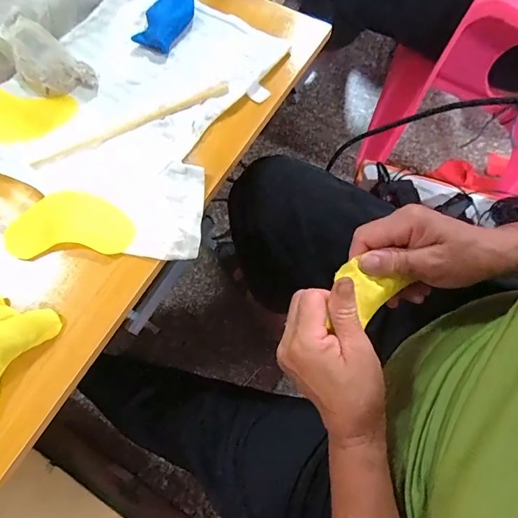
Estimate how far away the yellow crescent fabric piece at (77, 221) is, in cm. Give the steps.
Edge pixels: (4, 233), (135, 225)
Real span ≈ 13.0 cm
Span in pixels = √((135 - 4)² + (233 - 225)²) = 131 px
Focal length ≈ 390 px
Depth = focal length × real span / span in pixels = 390 × 13.0 / 131 = 38.7 cm
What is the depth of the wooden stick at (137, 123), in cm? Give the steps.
Edge pixels: (29, 165), (227, 85)
Real span ≈ 23.2 cm
Span in pixels = √((227 - 29)² + (165 - 85)²) = 214 px
Depth = focal length × real span / span in pixels = 390 × 23.2 / 214 = 42.3 cm
